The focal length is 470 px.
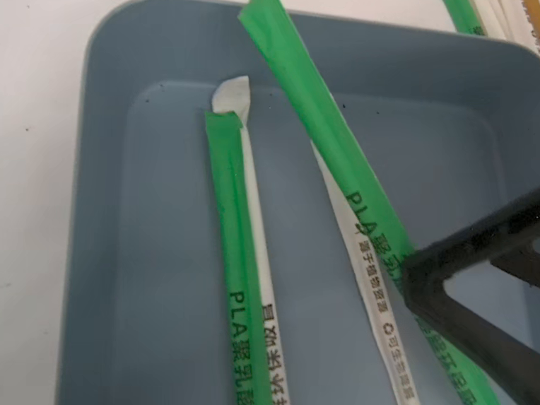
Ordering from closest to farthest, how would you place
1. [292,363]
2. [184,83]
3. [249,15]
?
1. [249,15]
2. [292,363]
3. [184,83]

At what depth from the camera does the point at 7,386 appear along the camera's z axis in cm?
16.3

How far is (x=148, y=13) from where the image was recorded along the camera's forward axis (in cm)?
16.2

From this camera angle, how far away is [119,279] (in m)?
0.17

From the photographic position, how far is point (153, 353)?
169mm

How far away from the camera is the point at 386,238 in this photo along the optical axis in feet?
0.46

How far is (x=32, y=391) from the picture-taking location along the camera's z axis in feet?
0.54

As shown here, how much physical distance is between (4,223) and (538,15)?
10.49 inches

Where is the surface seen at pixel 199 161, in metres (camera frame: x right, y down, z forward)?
(-0.025, -0.015, 0.189)

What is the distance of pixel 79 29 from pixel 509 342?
18.5cm

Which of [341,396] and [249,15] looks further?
[341,396]

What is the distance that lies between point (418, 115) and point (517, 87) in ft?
0.14

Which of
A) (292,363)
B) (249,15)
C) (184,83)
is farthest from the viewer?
(184,83)

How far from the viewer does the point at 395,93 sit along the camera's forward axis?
20.7 cm

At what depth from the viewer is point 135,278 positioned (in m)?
0.17

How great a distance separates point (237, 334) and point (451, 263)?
0.262 ft

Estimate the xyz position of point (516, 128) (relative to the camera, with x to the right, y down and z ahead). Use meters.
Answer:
(0.113, -0.031, 0.202)

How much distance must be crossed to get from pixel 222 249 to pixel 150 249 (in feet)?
0.08

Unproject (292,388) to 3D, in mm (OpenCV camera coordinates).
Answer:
(9, 62, 173)

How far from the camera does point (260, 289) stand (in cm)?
17.3

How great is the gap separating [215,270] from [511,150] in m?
0.14

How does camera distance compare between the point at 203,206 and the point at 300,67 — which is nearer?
the point at 300,67
